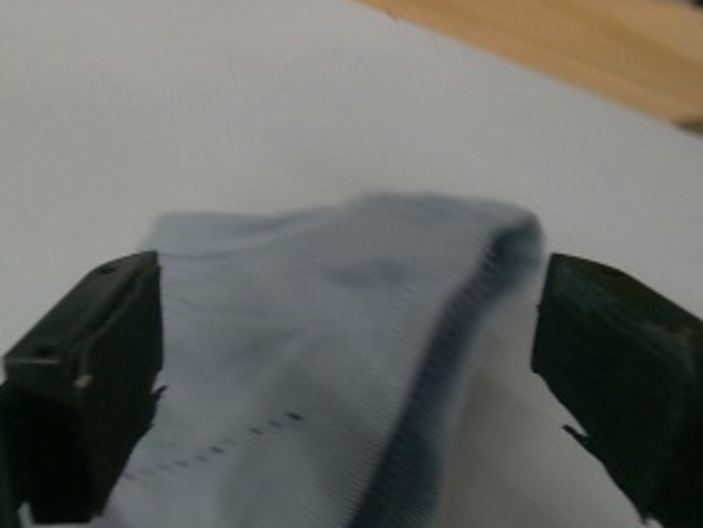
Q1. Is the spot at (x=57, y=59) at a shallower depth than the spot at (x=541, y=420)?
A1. Nope.

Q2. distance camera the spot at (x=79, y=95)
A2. The camera is 10.3 in from the spot at (x=79, y=95).

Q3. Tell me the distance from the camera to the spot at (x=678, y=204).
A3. Close to 8.3 in.

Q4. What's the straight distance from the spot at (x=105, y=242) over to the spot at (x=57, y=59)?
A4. I get 5.2 in.

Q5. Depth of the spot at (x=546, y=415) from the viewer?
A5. It's roughly 6.8 in from the lens.

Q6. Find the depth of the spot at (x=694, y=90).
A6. It's about 10.3 in away.

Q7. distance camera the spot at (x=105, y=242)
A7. It's 8.4 in away.

